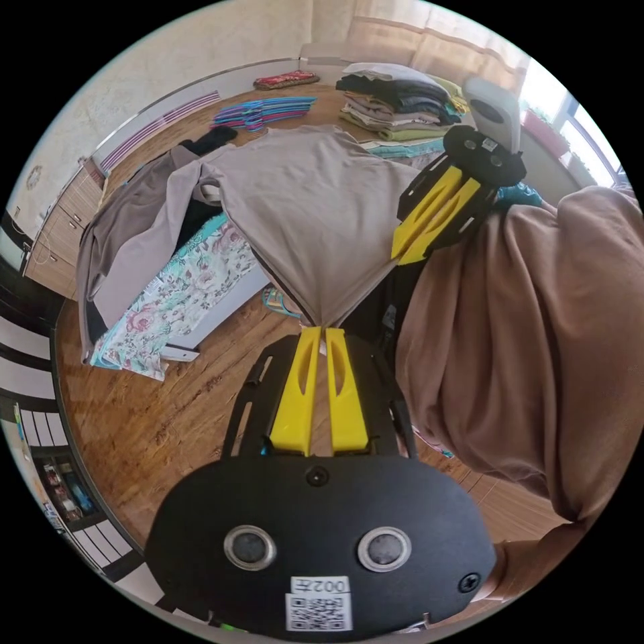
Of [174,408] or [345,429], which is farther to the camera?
[174,408]

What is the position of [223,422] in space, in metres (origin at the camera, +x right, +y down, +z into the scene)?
(-0.472, 0.445, 0.743)

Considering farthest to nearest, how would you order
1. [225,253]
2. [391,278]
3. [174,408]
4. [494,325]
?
[174,408] → [225,253] → [391,278] → [494,325]

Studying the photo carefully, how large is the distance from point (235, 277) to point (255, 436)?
0.623 m

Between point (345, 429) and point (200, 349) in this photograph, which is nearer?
point (345, 429)

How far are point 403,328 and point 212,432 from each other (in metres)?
0.964

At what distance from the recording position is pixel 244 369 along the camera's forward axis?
80.8 cm

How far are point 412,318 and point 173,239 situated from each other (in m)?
0.471

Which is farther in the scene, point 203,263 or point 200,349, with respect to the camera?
point 200,349

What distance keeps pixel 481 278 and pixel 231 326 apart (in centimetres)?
92.9

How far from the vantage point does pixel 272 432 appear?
63 mm

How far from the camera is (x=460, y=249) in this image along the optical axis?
173 mm

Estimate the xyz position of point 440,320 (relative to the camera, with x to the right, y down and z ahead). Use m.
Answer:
(0.114, -0.006, 0.166)

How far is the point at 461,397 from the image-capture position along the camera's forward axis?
0.479ft

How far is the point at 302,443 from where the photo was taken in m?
0.061

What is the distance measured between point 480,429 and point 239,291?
0.788 m

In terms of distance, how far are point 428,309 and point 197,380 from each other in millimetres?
989

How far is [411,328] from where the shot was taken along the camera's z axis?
0.595 feet

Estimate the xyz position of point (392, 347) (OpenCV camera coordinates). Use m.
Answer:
(0.073, 0.022, 0.198)

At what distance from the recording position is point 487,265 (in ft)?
0.450

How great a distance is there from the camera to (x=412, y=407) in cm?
19.1

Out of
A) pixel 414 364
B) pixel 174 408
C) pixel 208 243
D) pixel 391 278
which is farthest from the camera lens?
pixel 174 408

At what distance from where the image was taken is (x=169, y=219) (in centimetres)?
28.2
